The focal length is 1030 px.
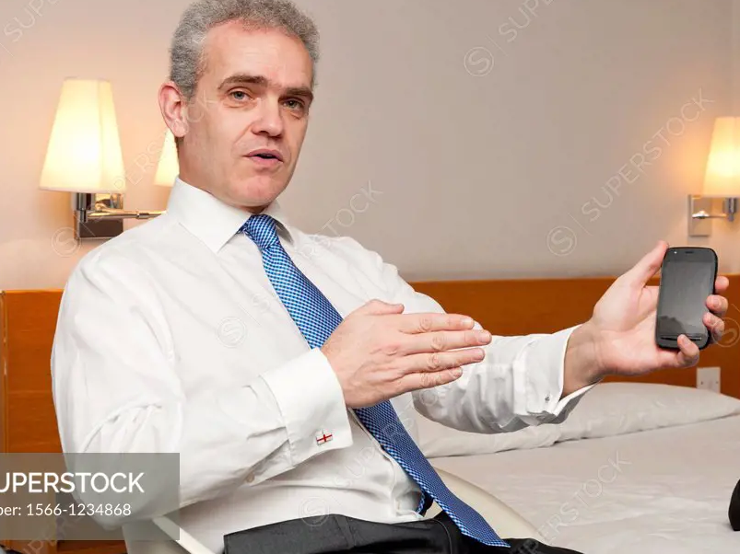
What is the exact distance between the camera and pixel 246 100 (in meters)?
1.54

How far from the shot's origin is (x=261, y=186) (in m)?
1.53

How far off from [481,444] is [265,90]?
1.48 meters

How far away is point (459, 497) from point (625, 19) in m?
2.70

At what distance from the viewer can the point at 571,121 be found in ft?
12.1

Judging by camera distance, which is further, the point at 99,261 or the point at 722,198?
the point at 722,198

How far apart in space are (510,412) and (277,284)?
39 centimetres

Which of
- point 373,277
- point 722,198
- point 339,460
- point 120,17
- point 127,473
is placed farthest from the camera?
point 722,198

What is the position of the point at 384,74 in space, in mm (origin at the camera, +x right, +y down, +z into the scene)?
(46, -632, 3214)

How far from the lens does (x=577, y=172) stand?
3694 millimetres

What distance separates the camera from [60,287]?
8.68 ft

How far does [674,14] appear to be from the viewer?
13.2ft

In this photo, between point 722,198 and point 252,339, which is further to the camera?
point 722,198

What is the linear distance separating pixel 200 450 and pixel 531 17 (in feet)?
9.03

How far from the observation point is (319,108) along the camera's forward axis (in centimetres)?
308

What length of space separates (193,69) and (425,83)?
1.82 m

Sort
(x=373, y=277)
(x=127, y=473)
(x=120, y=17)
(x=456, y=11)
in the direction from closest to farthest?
1. (x=127, y=473)
2. (x=373, y=277)
3. (x=120, y=17)
4. (x=456, y=11)

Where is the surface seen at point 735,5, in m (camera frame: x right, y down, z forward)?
(1.49, -1.11, 4.20)

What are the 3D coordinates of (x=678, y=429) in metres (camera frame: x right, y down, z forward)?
(0.91, 0.45, 3.04)

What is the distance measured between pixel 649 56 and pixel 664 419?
1.54 metres

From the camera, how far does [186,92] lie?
1584 millimetres

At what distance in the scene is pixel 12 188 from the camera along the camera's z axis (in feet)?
8.46

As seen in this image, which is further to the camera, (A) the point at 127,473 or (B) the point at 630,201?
(B) the point at 630,201
